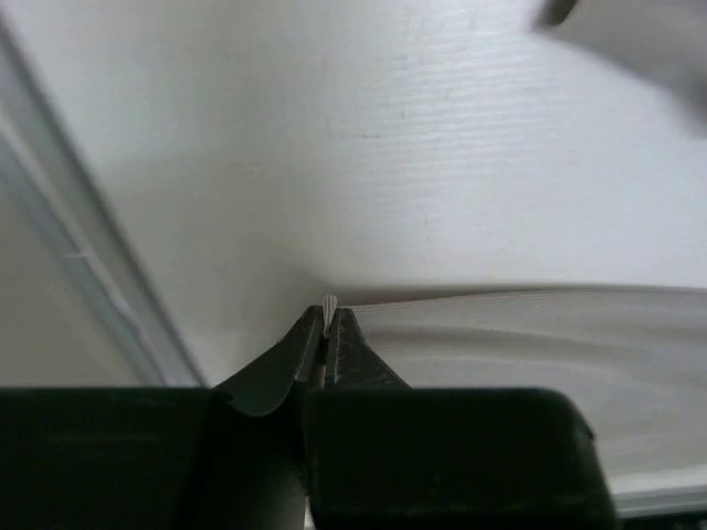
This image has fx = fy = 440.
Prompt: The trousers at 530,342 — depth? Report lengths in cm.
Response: The camera is 18.4 cm from the trousers at 530,342.

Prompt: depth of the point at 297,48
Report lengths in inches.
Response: Close to 4.1 in.

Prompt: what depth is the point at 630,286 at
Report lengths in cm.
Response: 16.7 cm from the camera.

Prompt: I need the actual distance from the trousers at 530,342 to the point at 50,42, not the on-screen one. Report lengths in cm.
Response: Looks like 19.0 cm.

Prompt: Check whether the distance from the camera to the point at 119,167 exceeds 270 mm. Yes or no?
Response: no

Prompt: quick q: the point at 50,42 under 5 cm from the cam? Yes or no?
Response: no

